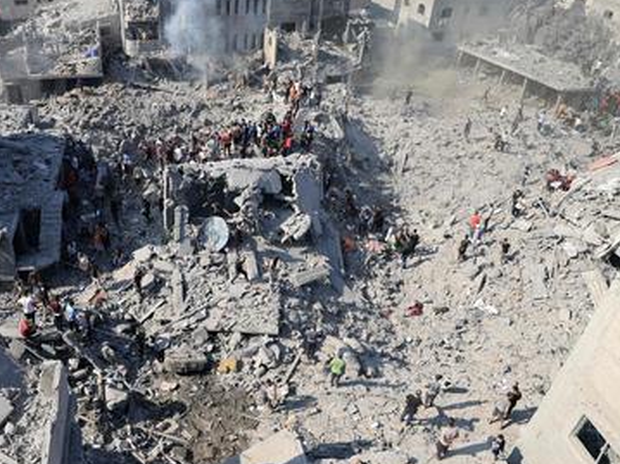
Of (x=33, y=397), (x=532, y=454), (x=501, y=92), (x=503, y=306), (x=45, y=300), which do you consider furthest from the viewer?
(x=501, y=92)

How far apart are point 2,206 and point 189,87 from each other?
52.5 feet

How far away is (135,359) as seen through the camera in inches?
590

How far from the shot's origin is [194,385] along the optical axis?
574 inches

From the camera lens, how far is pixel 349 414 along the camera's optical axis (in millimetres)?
14190

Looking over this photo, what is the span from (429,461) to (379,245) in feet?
35.5

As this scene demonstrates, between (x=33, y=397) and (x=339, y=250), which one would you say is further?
(x=339, y=250)

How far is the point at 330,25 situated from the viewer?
133 feet

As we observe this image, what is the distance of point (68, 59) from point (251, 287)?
22181mm

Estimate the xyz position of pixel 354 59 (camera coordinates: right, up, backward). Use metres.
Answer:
(2.70, 11.28, -37.39)

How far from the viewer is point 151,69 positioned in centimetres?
3223

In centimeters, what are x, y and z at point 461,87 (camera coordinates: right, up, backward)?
(1003, 986, -4019)

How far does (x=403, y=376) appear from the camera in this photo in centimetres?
1611

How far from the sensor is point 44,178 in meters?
20.2

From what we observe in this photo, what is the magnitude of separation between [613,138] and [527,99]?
24.8 ft

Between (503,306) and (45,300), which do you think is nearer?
(45,300)

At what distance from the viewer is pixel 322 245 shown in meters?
19.9

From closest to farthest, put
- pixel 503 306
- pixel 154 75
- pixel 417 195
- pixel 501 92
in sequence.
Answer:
1. pixel 503 306
2. pixel 417 195
3. pixel 154 75
4. pixel 501 92

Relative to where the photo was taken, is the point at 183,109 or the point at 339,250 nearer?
the point at 339,250

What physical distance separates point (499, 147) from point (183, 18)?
20293 millimetres

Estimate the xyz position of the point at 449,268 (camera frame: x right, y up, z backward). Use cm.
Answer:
(491, -134, -2106)

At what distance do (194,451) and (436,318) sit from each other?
9.44m

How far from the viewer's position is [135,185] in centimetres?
2242
